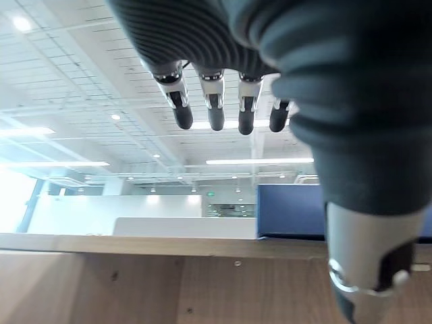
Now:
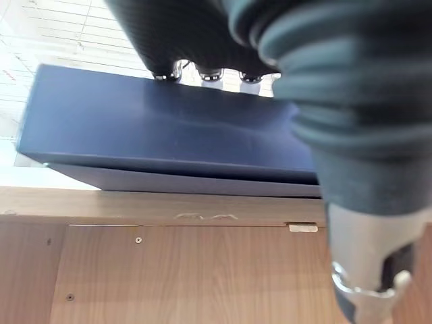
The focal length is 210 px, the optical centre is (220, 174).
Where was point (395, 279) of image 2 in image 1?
on the gripper
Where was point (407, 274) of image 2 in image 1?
on the gripper
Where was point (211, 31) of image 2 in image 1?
on the gripper
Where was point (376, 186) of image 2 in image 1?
on the gripper
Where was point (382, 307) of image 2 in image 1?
on the gripper
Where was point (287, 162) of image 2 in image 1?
hidden
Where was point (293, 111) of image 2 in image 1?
hidden
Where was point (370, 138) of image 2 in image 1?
on the gripper
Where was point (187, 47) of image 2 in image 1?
on the gripper
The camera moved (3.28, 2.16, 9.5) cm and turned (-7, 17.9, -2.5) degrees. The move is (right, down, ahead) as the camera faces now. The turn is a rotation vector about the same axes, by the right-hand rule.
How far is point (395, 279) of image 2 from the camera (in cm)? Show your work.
In image 1: it moves with the camera, so can't triangulate
Estimated depth ≈ 6.4 cm
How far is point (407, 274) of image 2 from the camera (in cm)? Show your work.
In image 1: it moves with the camera, so can't triangulate
Estimated depth ≈ 6.4 cm
